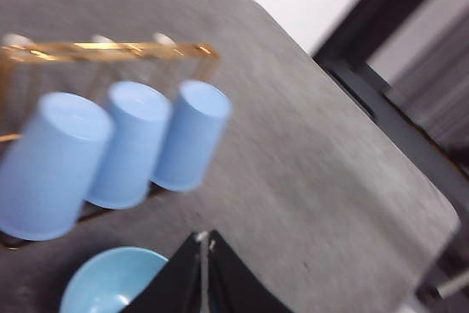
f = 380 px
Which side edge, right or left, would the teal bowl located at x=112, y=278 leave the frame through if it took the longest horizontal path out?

Right.

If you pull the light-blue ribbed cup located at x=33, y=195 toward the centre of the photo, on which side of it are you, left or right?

Right.

